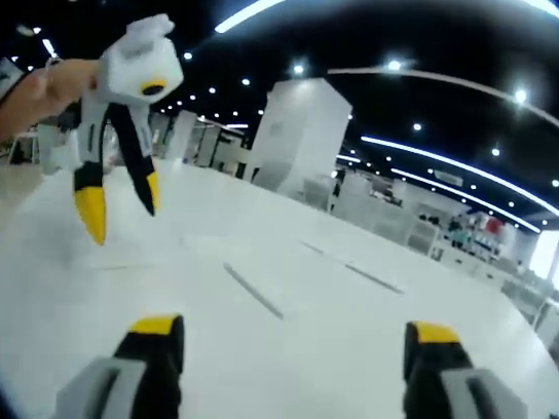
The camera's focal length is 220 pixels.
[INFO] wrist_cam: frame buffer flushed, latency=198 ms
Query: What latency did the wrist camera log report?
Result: 198 ms
Query: I need to know if the thin strip near (x=254, y=290) is closer than 40 centimetres to the camera. (yes/no)
Result: Yes
Query: From this vantage point, how far off is pixel (x=330, y=113)? A rough figure will do.
Result: 315 centimetres
Query: Report the depth value at pixel (x=286, y=104). A rough figure will do.
Result: 314 centimetres
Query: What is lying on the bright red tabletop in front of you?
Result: The tabletop is white; thin strips lie on it.
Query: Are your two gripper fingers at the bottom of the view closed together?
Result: No, they are spread wide apart.
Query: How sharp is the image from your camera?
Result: It is rather soft and blurry, especially in the background.
